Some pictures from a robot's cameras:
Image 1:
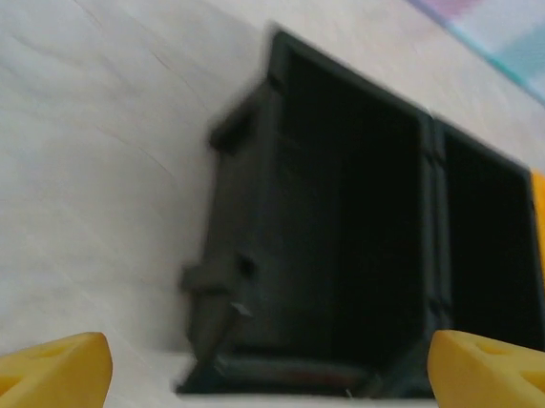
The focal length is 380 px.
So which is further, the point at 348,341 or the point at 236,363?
The point at 348,341.
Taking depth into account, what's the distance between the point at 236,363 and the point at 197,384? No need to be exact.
20 millimetres.
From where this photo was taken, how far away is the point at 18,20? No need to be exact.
199 millimetres.
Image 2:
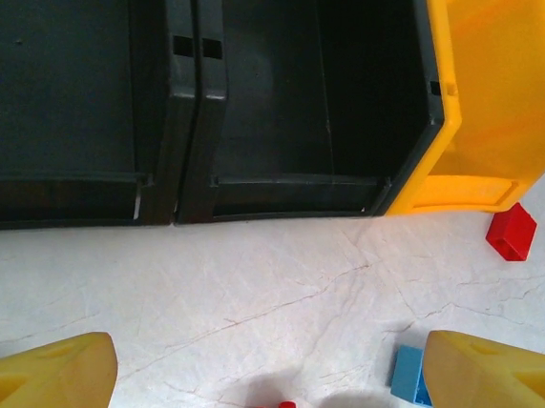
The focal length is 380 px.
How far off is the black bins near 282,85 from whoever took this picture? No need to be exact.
234 millimetres.
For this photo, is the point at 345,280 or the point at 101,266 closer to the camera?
The point at 101,266.
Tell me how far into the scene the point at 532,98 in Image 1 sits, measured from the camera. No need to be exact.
535 millimetres.
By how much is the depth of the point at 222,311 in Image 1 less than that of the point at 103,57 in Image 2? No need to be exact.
32 millimetres.
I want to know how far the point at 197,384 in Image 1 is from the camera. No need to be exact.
165 millimetres.
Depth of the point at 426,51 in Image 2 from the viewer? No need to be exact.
184 millimetres.
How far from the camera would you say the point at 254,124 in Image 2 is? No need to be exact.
221 millimetres.
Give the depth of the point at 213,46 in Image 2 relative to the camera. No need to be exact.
130 millimetres.
